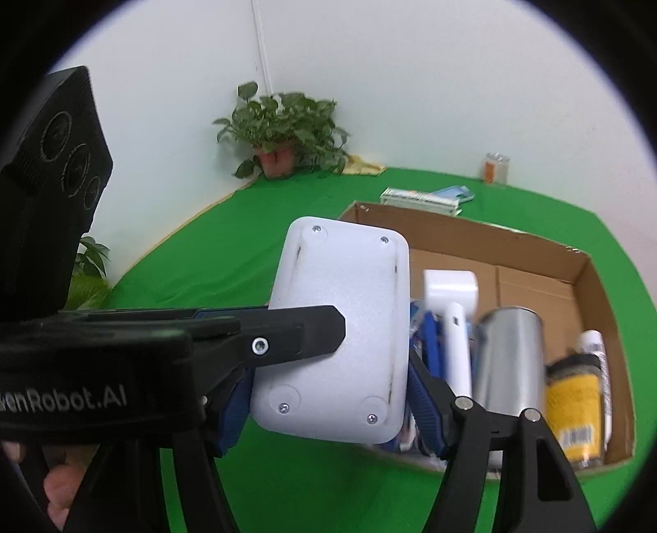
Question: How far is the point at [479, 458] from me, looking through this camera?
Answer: 4.7 centimeters

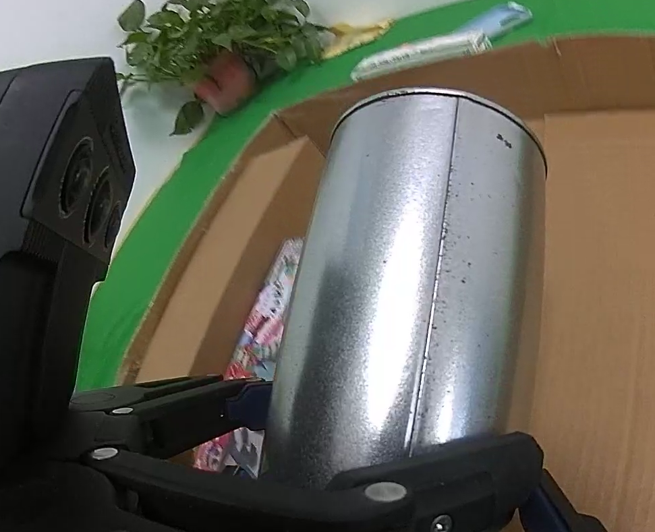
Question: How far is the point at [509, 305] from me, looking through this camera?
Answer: 11.0 centimeters

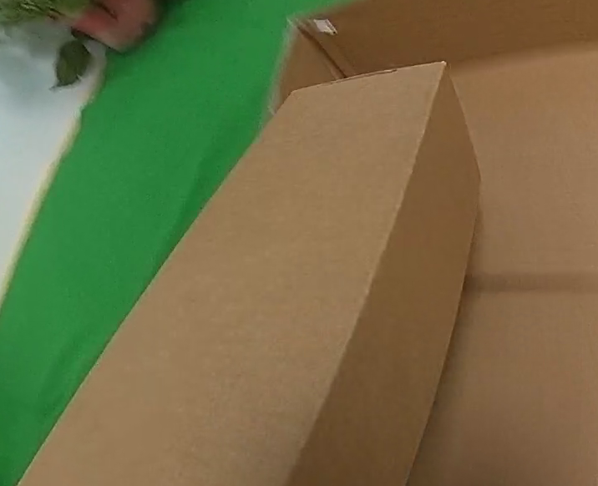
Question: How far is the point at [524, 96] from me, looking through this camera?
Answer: 27.7 centimeters

